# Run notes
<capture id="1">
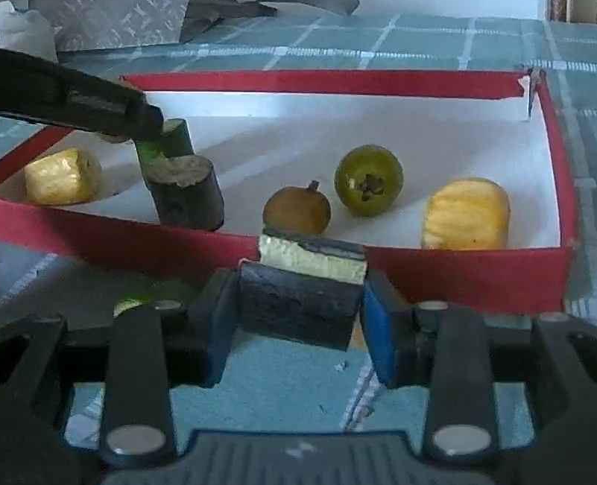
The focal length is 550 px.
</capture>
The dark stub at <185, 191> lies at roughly 0.266 m from the camera.
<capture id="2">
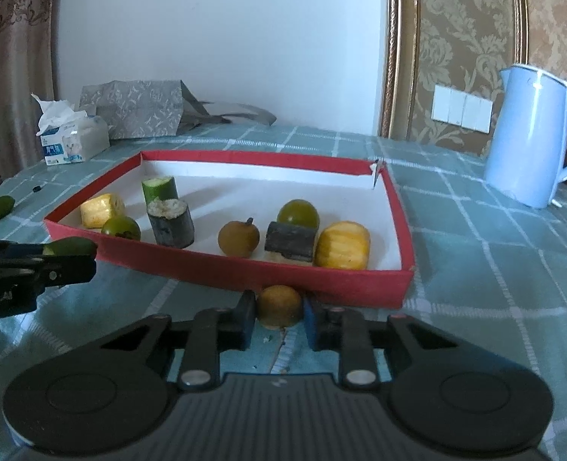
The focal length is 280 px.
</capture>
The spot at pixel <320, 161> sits 0.320 m from the camera.
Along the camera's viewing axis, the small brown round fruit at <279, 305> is 0.134 m out.
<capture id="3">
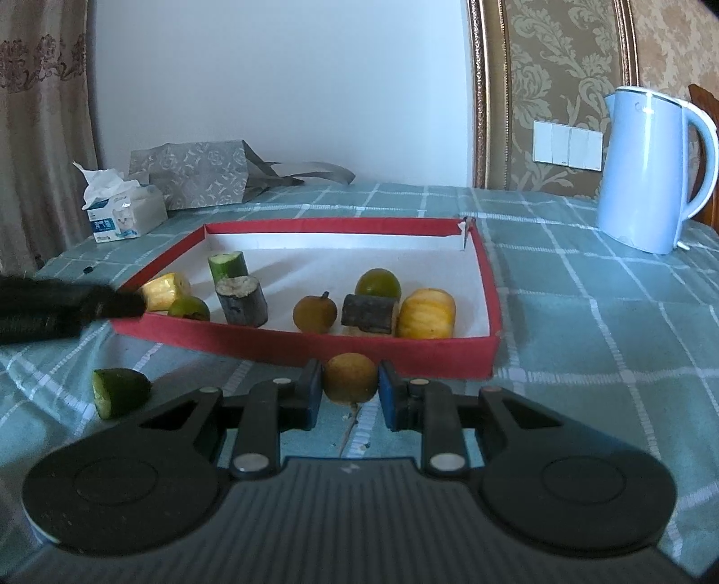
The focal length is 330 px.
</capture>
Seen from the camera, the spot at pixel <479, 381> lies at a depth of 0.189 m.
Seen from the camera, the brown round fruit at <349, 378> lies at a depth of 0.131 m.
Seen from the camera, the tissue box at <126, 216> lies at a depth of 0.467 m.
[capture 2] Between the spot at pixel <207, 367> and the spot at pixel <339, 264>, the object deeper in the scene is the spot at pixel <339, 264>.
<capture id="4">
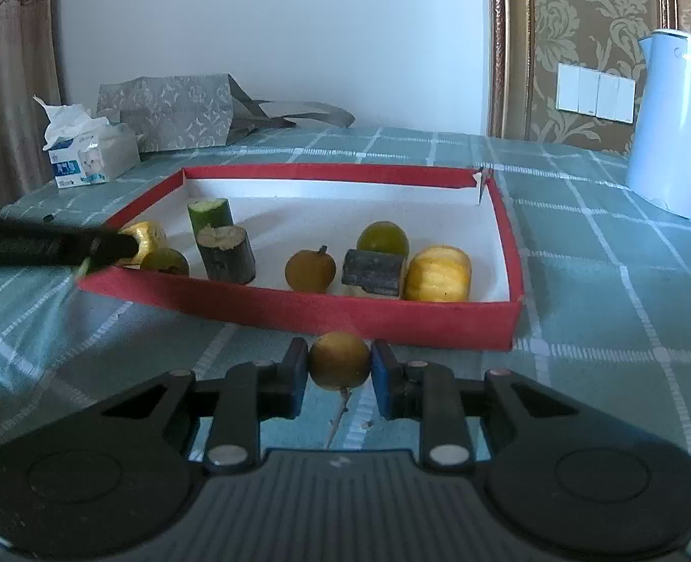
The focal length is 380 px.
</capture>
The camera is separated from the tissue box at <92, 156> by 0.444 m.
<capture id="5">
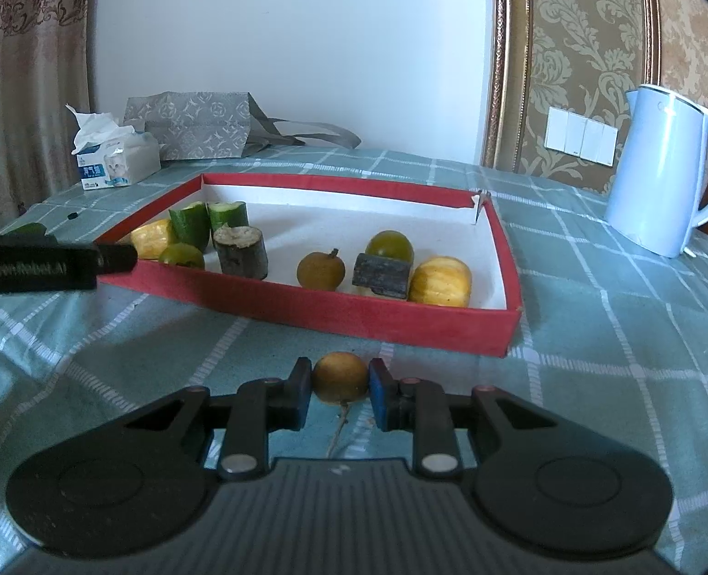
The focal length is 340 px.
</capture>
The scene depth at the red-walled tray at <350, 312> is 0.183 m.
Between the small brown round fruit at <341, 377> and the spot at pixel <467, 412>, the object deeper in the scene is the small brown round fruit at <341, 377>.
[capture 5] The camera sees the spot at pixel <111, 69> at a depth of 0.745 m.
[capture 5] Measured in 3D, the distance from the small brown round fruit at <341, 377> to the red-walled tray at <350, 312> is 0.055 m.
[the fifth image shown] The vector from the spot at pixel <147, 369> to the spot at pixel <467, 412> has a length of 0.169 m.
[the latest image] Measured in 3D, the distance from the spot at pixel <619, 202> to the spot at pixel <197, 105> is 0.700 m.
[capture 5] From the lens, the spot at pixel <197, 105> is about 0.492 m away.
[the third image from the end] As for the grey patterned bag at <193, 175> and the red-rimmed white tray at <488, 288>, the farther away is the grey patterned bag.
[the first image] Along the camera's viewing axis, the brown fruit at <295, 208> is 0.258 m out.
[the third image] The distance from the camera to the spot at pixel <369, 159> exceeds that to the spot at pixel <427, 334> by 0.564 m.
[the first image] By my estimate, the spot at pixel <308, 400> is 0.195 m from the camera.
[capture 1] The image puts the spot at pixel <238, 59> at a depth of 0.530 m.
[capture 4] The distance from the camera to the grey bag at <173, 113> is 0.528 m.
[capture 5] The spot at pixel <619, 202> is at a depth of 0.378 m.
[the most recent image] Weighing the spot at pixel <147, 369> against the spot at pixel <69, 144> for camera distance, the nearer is the spot at pixel <147, 369>.
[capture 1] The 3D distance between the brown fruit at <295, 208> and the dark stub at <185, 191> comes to 0.055 m.
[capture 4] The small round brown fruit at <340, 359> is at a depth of 0.132 m.
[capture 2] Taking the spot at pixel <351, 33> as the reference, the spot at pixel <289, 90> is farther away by 0.116 m.
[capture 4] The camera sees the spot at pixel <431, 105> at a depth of 0.714 m.
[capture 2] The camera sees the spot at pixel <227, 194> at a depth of 0.304 m.
